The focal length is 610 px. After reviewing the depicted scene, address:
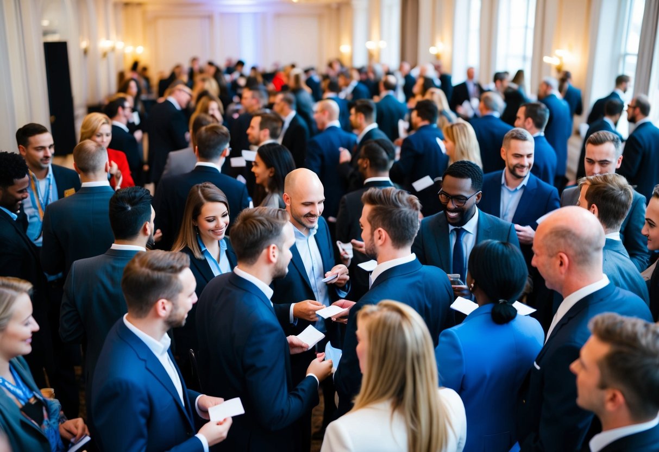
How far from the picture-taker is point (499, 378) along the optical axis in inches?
88.6

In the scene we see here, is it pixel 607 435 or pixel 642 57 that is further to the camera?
pixel 642 57

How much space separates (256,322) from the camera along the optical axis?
2.27m

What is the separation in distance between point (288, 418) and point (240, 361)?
30 cm

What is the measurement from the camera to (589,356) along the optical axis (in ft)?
5.64

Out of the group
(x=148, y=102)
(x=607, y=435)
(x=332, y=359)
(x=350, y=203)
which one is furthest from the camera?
(x=148, y=102)

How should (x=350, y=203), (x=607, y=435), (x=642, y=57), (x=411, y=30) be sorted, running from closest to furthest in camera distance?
(x=607, y=435)
(x=350, y=203)
(x=642, y=57)
(x=411, y=30)

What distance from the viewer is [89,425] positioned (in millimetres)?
2287

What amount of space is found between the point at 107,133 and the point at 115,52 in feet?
46.6

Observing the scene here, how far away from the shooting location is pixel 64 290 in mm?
2811

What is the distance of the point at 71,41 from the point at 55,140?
3.72m

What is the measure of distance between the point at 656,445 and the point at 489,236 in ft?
5.93

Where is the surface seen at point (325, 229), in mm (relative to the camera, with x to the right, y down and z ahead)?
(-26, 21, 3641)

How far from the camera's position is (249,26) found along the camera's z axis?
24734 millimetres

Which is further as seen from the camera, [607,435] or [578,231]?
[578,231]

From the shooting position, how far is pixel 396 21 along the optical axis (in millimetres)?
19453

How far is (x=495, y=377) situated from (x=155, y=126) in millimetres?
5920

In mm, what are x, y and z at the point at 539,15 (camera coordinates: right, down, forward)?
(3540, -3545, 10227)

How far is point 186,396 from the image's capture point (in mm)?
2279

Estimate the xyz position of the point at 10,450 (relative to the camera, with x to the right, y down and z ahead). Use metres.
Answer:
(-0.97, 0.68, 1.85)

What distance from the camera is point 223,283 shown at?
96.7 inches

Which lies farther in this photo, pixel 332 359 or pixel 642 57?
pixel 642 57

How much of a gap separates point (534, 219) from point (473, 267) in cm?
206
